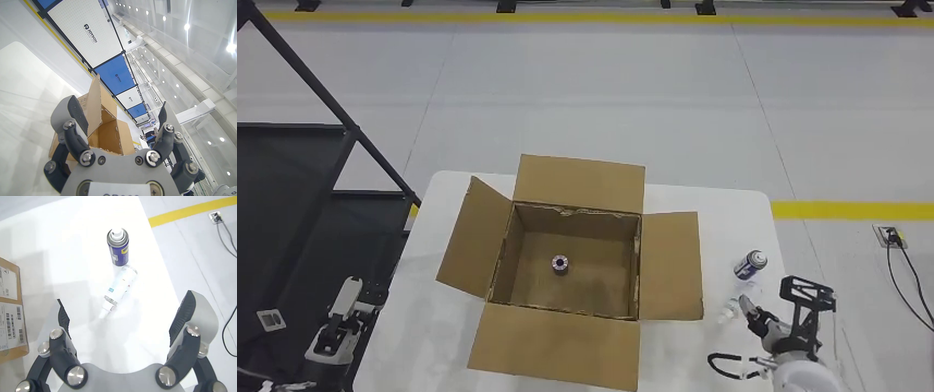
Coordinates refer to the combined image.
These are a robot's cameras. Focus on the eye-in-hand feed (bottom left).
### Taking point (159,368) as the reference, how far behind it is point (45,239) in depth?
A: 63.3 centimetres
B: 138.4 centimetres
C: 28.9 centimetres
C

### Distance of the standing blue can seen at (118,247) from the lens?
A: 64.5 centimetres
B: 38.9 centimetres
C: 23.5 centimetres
C

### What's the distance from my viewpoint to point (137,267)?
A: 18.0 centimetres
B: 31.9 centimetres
B

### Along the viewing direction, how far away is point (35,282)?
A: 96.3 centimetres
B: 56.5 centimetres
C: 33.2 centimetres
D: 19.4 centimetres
C

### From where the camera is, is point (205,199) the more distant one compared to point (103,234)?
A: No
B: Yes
B

